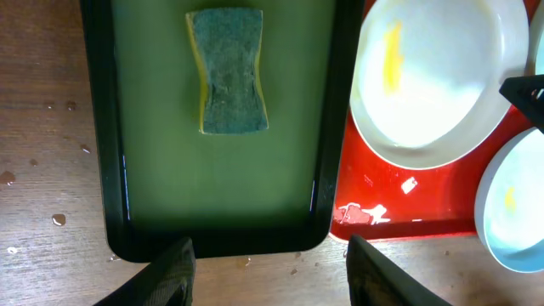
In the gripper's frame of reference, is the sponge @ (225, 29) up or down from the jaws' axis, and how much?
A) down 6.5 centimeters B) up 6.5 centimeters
B

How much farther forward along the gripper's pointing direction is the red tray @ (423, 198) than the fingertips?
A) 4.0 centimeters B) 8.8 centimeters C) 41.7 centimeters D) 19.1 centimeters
D

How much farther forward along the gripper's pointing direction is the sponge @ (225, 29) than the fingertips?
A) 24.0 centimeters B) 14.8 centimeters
B

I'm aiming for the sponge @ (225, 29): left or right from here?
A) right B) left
B

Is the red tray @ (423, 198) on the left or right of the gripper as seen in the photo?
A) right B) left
A

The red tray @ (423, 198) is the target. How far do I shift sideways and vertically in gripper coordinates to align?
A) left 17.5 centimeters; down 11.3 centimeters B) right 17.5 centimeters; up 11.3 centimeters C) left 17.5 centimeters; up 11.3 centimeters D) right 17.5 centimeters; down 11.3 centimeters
D

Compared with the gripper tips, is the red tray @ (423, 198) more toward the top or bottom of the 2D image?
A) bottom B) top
B

